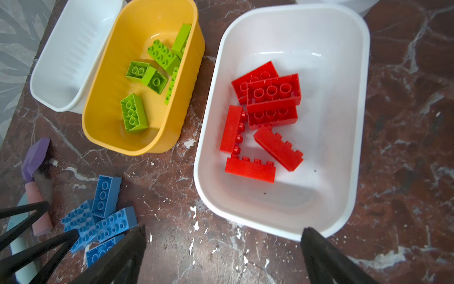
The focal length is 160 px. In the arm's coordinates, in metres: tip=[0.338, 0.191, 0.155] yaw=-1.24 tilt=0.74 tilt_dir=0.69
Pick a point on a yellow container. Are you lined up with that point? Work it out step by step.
Yellow container: pixel (149, 20)
Spot straight below the gripper: (247, 205)
Offset right in the picture ≈ -0.172 m
Offset up in the picture ≈ 0.306 m
Picture right, in the arm's axes = (cos(yaw), sin(yaw)) = (cos(-1.24), sin(-1.24)) = (0.325, -0.946)
Picture up, in the arm's axes = (-sin(yaw), cos(yaw)) = (0.946, 0.325)
Move = offset right × picture right + offset up × picture up = -0.172 × (0.325, -0.946) + 0.306 × (0.946, 0.325) = (0.234, 0.262) m
Goal = tip + move = (0.338, 0.191) + (0.234, 0.262) = (0.572, 0.453) m
Distance to move = √(0.234² + 0.262²) = 0.351 m
Lined up (within 0.02 m)? 0.351 ≥ 0.02, so no
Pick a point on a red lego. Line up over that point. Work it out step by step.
Red lego: pixel (289, 157)
Spot straight below the gripper: (247, 205)
Offset right in the picture ≈ 0.054 m
Offset up in the picture ≈ 0.055 m
Picture right, in the arm's axes = (cos(yaw), sin(yaw)) = (cos(-1.24), sin(-1.24)) = (0.325, -0.946)
Picture up, in the arm's axes = (-sin(yaw), cos(yaw)) = (0.946, 0.325)
Move = offset right × picture right + offset up × picture up = 0.054 × (0.325, -0.946) + 0.055 × (0.946, 0.325) = (0.070, -0.033) m
Goal = tip + move = (0.338, 0.191) + (0.070, -0.033) = (0.408, 0.158) m
Distance to move = √(0.070² + (-0.033)²) = 0.077 m
Lined up before the move (within 0.02 m)? 0.077 ≥ 0.02, so no
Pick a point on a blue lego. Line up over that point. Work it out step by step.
Blue lego: pixel (107, 187)
Spot straight below the gripper: (247, 205)
Offset right in the picture ≈ -0.246 m
Offset up in the picture ≈ 0.018 m
Picture right, in the arm's axes = (cos(yaw), sin(yaw)) = (cos(-1.24), sin(-1.24)) = (0.325, -0.946)
Picture up, in the arm's axes = (-sin(yaw), cos(yaw)) = (0.946, 0.325)
Move = offset right × picture right + offset up × picture up = -0.246 × (0.325, -0.946) + 0.018 × (0.946, 0.325) = (-0.063, 0.239) m
Goal = tip + move = (0.338, 0.191) + (-0.063, 0.239) = (0.275, 0.430) m
Distance to move = √((-0.063)² + 0.239²) = 0.247 m
Lined up before the move (within 0.02 m)? 0.247 ≥ 0.02, so no
